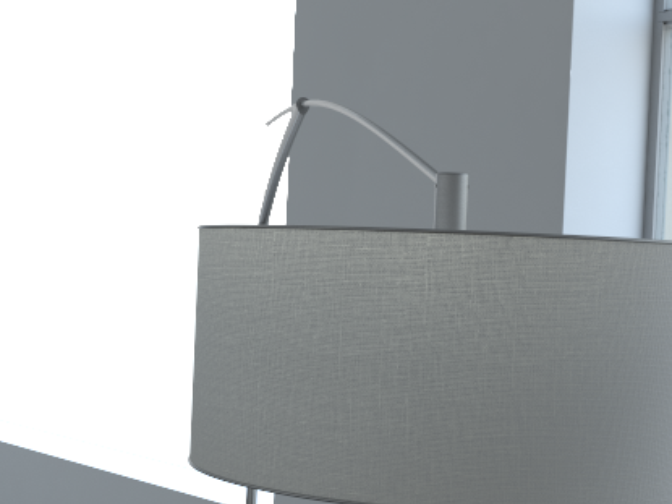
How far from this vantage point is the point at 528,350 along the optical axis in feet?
3.41

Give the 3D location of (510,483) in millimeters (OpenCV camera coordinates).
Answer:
(123, 165, 1039)

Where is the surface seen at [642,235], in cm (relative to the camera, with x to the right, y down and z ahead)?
(83, -4, 406)

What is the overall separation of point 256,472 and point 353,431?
0.31 ft

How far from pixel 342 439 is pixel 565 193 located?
288 cm

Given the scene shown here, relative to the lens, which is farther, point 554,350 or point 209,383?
point 209,383

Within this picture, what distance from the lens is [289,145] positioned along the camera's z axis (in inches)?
104

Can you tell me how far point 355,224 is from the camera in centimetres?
448

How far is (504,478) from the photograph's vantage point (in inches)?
40.9

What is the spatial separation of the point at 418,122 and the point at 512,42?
41cm

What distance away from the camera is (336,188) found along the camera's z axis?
4551 mm

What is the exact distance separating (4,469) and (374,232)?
17.8 feet

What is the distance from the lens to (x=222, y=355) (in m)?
1.14

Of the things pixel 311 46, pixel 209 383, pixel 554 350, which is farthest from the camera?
pixel 311 46

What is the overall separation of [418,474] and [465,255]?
0.52ft

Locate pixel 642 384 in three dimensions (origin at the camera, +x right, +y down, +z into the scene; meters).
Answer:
(0.22, 0.10, 1.08)

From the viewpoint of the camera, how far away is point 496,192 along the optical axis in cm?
404

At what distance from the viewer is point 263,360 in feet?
3.59

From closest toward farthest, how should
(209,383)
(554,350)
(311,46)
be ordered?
(554,350) < (209,383) < (311,46)

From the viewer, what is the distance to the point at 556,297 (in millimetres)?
1046

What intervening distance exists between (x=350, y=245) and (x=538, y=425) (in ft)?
0.61
